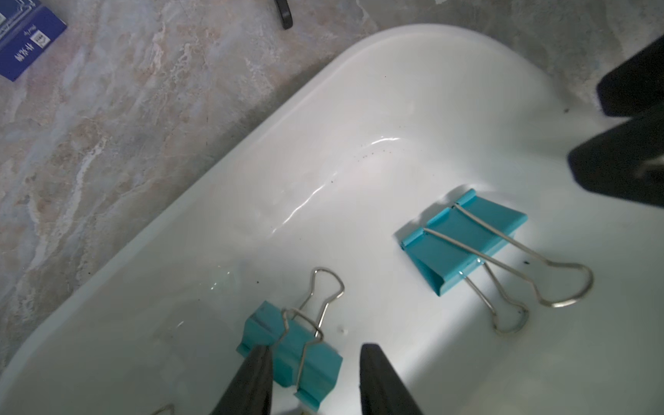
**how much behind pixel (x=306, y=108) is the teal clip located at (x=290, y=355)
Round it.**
2 cm

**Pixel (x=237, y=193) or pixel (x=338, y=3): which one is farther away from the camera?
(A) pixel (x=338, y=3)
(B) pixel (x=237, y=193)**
A

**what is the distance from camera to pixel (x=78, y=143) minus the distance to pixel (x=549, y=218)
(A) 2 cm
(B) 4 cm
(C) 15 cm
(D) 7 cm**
B

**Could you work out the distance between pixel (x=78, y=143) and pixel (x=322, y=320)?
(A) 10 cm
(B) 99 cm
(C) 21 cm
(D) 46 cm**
C

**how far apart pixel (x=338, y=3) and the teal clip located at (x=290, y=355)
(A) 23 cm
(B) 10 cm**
A

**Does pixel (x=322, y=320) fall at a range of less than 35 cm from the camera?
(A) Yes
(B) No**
A

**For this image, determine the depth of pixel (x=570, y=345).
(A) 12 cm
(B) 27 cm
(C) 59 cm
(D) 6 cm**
A

